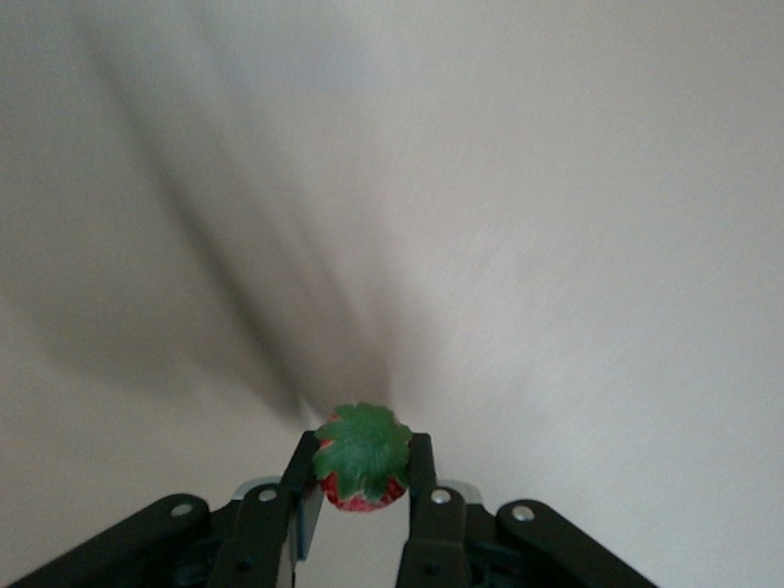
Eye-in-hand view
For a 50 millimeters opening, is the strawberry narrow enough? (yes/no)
Yes.
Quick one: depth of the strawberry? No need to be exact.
133 millimeters.
